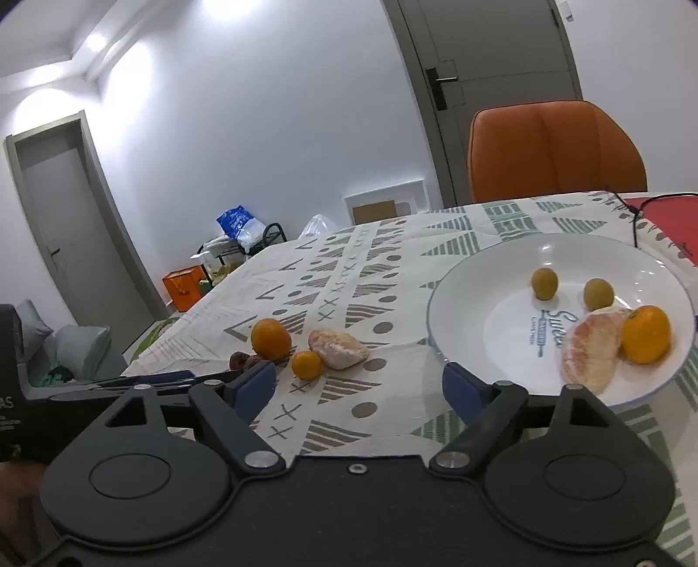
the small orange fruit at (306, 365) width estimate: 0.026 meters.
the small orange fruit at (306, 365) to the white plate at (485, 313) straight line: 0.152 meters.
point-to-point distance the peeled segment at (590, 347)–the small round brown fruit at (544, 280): 0.086 meters.
